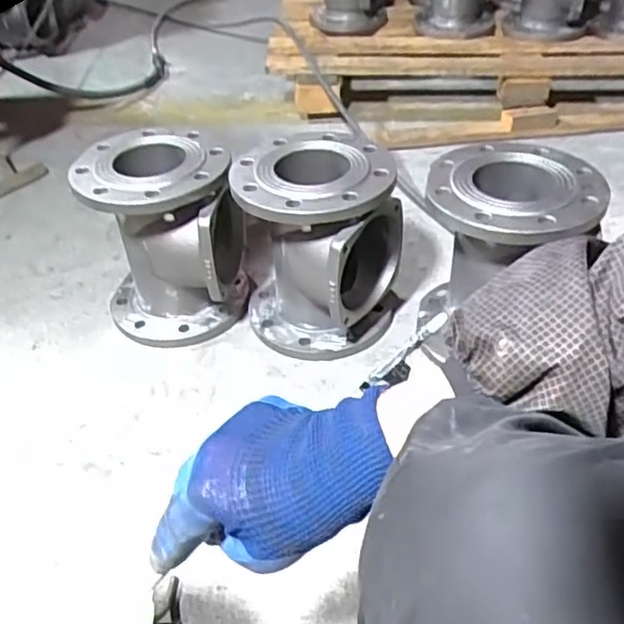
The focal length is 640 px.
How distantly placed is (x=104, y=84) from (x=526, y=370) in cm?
161.6

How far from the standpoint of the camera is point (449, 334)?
1.132 feet

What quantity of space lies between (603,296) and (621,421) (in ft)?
0.210

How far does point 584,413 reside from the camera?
0.967 ft

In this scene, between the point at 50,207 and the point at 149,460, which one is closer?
the point at 149,460

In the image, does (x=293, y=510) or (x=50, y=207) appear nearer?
(x=293, y=510)

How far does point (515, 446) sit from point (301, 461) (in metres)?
0.133

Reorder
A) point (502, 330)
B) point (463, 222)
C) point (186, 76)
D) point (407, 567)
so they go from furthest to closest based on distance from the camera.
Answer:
point (186, 76) > point (463, 222) > point (502, 330) > point (407, 567)

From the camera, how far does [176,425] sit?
0.820m

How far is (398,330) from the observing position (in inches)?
37.94

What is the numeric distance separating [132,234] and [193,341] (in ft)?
0.598

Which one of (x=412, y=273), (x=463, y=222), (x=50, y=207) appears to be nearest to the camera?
(x=463, y=222)

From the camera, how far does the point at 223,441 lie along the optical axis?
1.151 feet

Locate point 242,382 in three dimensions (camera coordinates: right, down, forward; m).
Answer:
(-0.093, 0.096, 0.866)

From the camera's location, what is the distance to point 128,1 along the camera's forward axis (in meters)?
1.875

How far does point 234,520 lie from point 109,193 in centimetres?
56.5

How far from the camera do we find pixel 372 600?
226 millimetres

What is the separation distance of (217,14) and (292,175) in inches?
44.70

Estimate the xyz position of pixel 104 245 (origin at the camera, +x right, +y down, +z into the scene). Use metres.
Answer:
(-0.365, -0.117, 1.132)

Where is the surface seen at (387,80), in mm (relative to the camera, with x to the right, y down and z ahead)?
(189, -578, 1604)

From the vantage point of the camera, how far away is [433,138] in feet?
4.647

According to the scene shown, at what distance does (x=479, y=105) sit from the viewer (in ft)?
5.086

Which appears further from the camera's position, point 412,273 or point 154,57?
point 154,57
